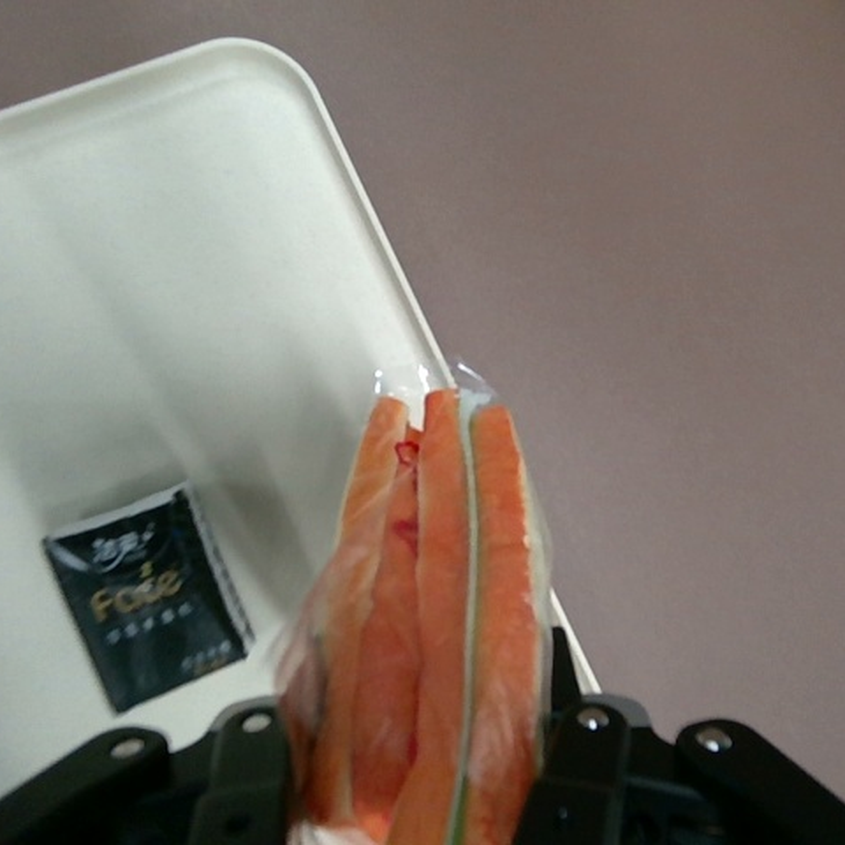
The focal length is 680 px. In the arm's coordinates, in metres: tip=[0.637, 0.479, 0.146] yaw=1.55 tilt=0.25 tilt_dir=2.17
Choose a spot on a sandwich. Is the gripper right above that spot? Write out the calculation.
Sandwich: pixel (432, 617)
Going straight down, the gripper lands at: (447, 656)
Error right in the image ≈ -0.006 m
Error up in the image ≈ 0.019 m
Image right, in the arm's axes = (cos(yaw), sin(yaw)) = (cos(1.55), sin(1.55)) = (0.021, 1.000)
Image up, in the arm's axes = (-sin(yaw), cos(yaw)) = (-1.000, 0.021)
Move = error right * image right + error up * image up = -0.006 * (0.021, 1.000) + 0.019 * (-1.000, 0.021) = (-0.019, -0.006) m
Target = tip + move = (0.637, 0.479) + (-0.019, -0.006) = (0.618, 0.473) m
Distance to move = sqrt((-0.019)^2 + (-0.006)^2) = 0.01992 m
Lined up (within 0.02 m)? 0.01992 < 0.02, so yes
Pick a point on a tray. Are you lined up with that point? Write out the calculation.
Tray: pixel (115, 284)
Going straight down, the gripper lands at: (447, 656)
Error right in the image ≈ -0.115 m
Error up in the image ≈ 0.117 m
Image right, in the arm's axes = (cos(yaw), sin(yaw)) = (cos(1.55), sin(1.55)) = (0.021, 1.000)
Image up, in the arm's axes = (-sin(yaw), cos(yaw)) = (-1.000, 0.021)
Move = error right * image right + error up * image up = -0.115 * (0.021, 1.000) + 0.117 * (-1.000, 0.021) = (-0.119, -0.113) m
Target = tip + move = (0.637, 0.479) + (-0.119, -0.113) = (0.518, 0.366) m
Distance to move = sqrt((-0.119)^2 + (-0.113)^2) = 0.164 m
Lined up (within 0.02 m)? 0.164 >= 0.02, so no
